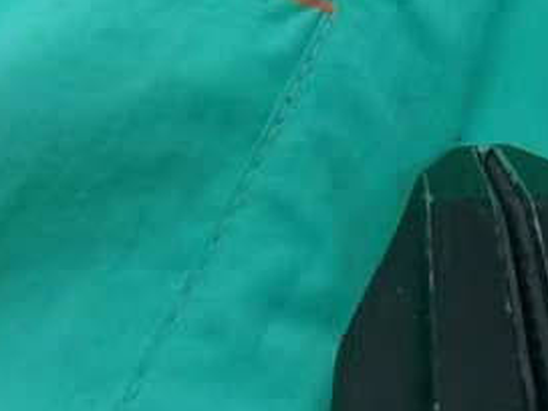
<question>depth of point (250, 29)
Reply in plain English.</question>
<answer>The distance from the camera to point (250, 29) comes out to 0.086m.</answer>
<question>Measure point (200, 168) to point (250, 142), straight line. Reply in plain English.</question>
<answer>The distance of point (200, 168) from point (250, 142) is about 0.006m.</answer>
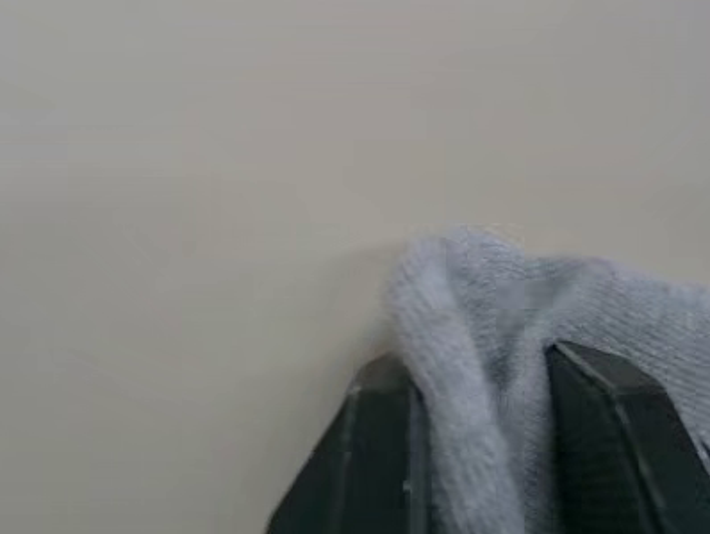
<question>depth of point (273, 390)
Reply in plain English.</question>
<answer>The distance from the camera to point (273, 390) comes out to 0.096m.</answer>
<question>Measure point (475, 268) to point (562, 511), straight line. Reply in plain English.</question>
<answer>The distance of point (475, 268) from point (562, 511) is about 0.036m.</answer>
